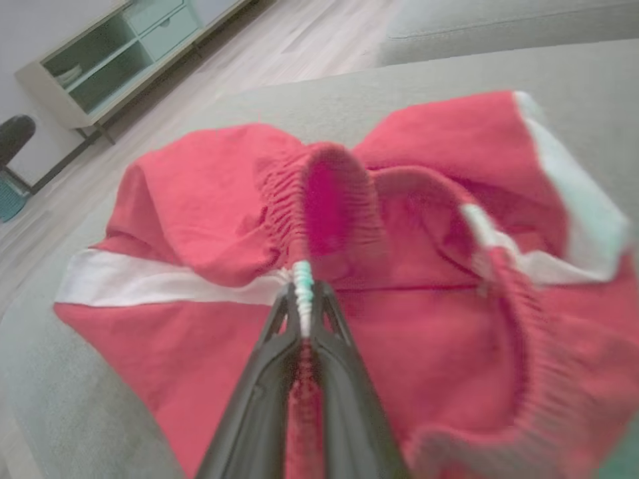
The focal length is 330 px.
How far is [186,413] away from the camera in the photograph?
0.14 meters

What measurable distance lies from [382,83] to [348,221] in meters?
0.24

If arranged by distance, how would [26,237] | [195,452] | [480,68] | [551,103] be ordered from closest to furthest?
[195,452] → [551,103] → [480,68] → [26,237]

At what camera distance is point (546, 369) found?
0.08m

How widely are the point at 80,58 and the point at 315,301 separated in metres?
2.25

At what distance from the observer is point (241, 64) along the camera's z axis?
1873 millimetres

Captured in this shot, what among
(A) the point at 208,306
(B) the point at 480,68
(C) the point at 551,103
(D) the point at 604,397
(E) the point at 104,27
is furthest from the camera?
(E) the point at 104,27

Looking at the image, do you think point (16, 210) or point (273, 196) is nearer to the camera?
point (273, 196)

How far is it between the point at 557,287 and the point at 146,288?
195 millimetres

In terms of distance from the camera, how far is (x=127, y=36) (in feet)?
6.01

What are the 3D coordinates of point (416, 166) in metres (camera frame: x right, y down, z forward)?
(0.040, -0.030, 0.141)

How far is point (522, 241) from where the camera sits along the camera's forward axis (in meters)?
0.14

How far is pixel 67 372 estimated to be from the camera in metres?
0.24

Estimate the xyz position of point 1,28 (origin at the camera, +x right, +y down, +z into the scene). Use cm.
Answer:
(-162.9, -109.1, 159.0)

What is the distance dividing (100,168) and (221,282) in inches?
77.81

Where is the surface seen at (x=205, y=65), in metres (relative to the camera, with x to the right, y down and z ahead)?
(-0.745, -1.132, 2.176)

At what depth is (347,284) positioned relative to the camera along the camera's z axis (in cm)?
15.5

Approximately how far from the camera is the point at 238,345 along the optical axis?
15.1 centimetres

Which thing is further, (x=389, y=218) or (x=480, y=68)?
(x=480, y=68)

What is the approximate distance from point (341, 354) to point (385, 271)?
8.3 centimetres

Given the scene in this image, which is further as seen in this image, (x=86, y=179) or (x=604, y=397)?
(x=86, y=179)

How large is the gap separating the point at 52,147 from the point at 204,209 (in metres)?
2.39

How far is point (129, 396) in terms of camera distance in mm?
197
